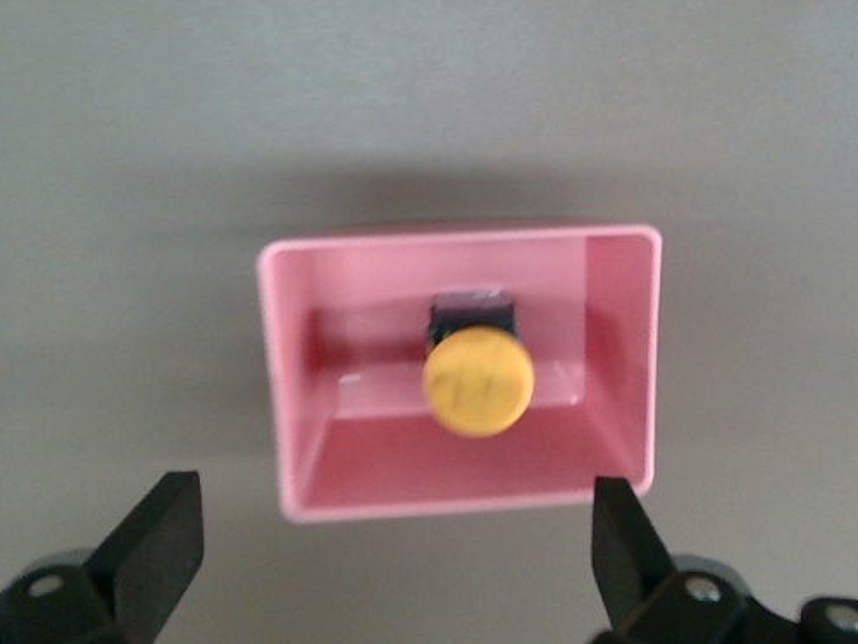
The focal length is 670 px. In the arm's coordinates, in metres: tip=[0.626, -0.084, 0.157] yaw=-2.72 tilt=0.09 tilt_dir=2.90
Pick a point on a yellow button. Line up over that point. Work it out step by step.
Yellow button: pixel (479, 372)
Going straight down, the gripper lands at: (397, 323)
Offset right in the picture ~ 0.028 m
Offset up in the picture ~ 0.005 m (measured in the arm's xy plane; from this camera angle, the point appears below the landing spot)
Picture right, in the arm's axes = (cos(yaw), sin(yaw)) = (cos(-2.72), sin(-2.72)) = (-0.912, -0.409)
Picture up, in the arm's axes = (-sin(yaw), cos(yaw)) = (0.409, -0.912)
Move = offset right * picture right + offset up * picture up = 0.028 * (-0.912, -0.409) + 0.005 * (0.409, -0.912) = (-0.023, -0.016) m
Goal = tip + move = (0.626, -0.084) + (-0.023, -0.016) = (0.603, -0.100) m
Distance to move = sqrt((-0.023)**2 + (-0.016)**2) = 0.028 m
Lined up already (within 0.02 m)? 0.028 >= 0.02, so no
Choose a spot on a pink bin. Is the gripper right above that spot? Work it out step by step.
Pink bin: pixel (364, 450)
Going straight down, the gripper lands at: (397, 323)
Offset right in the picture ~ -0.016 m
Offset up in the picture ~ -0.050 m
Picture right, in the arm's axes = (cos(yaw), sin(yaw)) = (cos(-2.72), sin(-2.72)) = (-0.912, -0.409)
Picture up, in the arm's axes = (-sin(yaw), cos(yaw)) = (0.409, -0.912)
Move = offset right * picture right + offset up * picture up = -0.016 * (-0.912, -0.409) + (-0.050) * (0.409, -0.912) = (-0.006, 0.052) m
Goal = tip + move = (0.626, -0.084) + (-0.006, 0.052) = (0.620, -0.032) m
Distance to move = sqrt((-0.006)**2 + 0.052**2) = 0.052 m
Lined up (within 0.02 m)? 0.052 >= 0.02, so no
